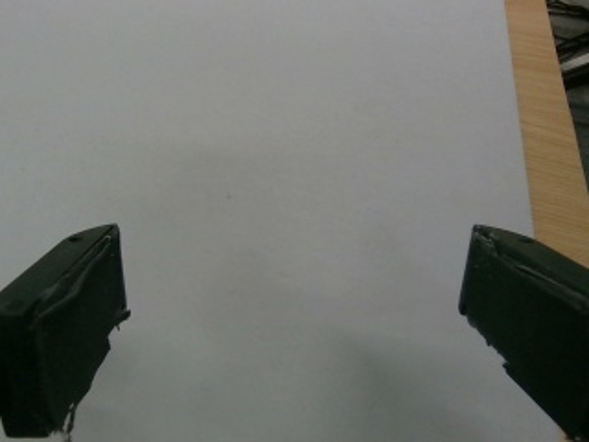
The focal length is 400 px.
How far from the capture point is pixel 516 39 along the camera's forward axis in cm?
25.8

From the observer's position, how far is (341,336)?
0.429 ft

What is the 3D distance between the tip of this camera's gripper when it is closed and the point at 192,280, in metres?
0.042

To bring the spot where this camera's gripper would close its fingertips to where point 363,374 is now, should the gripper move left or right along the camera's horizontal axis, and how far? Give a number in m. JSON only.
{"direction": "right", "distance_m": 0.023}

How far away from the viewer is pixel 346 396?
12.1 centimetres

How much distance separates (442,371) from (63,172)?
155mm

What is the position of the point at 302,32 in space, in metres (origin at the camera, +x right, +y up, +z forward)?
(0.004, 0.100, 0.213)

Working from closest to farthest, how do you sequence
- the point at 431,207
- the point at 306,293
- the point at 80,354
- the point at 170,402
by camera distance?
the point at 80,354 < the point at 170,402 < the point at 306,293 < the point at 431,207

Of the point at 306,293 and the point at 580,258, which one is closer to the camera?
the point at 306,293

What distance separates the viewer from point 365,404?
12.1 centimetres

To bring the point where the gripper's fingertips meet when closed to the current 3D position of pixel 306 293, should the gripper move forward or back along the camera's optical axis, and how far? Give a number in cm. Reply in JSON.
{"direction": "forward", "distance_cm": 2.4}

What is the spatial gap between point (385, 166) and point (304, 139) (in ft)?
0.117

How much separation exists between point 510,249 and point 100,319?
8.3 cm

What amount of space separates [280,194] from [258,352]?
61 millimetres

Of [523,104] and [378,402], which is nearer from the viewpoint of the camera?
[378,402]

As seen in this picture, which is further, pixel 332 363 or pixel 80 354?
pixel 332 363

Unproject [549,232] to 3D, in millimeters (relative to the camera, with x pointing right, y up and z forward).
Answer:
(106, -5, 177)

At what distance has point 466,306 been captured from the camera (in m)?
0.095

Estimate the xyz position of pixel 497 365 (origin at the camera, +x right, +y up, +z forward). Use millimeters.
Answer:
(63, -45, 131)

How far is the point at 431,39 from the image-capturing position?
22.0 centimetres

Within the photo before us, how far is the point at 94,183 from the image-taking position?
0.150 metres

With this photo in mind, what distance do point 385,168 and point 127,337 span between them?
11.7 cm

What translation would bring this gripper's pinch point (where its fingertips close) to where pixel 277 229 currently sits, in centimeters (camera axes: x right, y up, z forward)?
(-0.5, 0.3, 3.6)

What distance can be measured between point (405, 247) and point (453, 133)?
66 mm

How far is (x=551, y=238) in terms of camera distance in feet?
0.577

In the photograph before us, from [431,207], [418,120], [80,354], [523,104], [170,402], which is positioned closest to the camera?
[80,354]

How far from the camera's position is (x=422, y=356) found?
0.130 meters
